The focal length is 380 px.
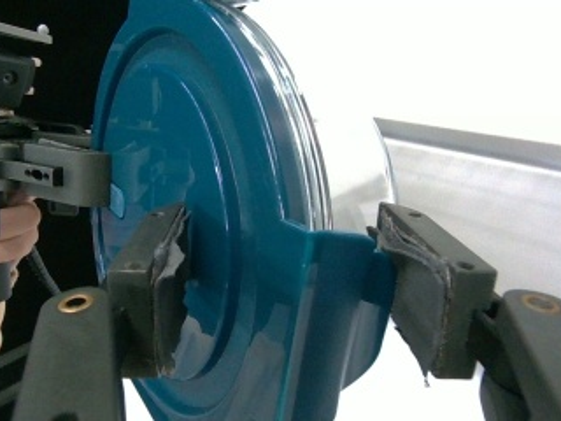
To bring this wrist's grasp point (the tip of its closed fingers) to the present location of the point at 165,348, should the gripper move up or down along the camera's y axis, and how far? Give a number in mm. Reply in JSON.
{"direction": "down", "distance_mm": 20}

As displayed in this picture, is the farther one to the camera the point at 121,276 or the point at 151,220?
the point at 151,220

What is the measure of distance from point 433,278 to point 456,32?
45.9 cm

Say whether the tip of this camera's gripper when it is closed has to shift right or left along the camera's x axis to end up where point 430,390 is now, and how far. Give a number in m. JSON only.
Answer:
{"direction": "right", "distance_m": 0.110}

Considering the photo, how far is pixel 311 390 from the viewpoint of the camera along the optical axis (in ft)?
0.246

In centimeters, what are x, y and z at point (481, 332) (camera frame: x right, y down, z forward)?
(3.5, 2.1, 7.0)

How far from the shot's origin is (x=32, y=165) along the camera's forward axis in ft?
0.487

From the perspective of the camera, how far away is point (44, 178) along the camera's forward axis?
149 millimetres

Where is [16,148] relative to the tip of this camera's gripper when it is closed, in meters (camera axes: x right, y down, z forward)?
(-0.114, -0.033, 0.043)

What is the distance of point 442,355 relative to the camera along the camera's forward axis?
0.072 meters

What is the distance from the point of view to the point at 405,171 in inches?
15.52

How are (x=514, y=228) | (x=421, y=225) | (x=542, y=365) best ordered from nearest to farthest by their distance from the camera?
(x=542, y=365), (x=421, y=225), (x=514, y=228)

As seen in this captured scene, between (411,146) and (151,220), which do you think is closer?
(151,220)

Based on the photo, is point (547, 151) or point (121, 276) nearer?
point (121, 276)

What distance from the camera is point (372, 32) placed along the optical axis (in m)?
0.494

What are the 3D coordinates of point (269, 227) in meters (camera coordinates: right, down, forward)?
(-0.002, 0.003, 0.077)

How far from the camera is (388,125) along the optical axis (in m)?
0.442

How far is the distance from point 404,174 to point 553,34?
0.204 meters

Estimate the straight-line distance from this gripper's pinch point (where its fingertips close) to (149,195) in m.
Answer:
0.063

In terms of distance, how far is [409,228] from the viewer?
0.086m

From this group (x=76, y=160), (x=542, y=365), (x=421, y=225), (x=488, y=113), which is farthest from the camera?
(x=488, y=113)

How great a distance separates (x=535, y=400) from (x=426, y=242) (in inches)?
1.29

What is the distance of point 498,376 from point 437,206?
0.310m

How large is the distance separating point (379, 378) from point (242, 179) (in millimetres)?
280

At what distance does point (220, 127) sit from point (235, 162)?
1.1 cm

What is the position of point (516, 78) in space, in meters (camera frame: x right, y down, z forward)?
(0.233, -0.132, 0.396)

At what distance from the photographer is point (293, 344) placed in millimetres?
72
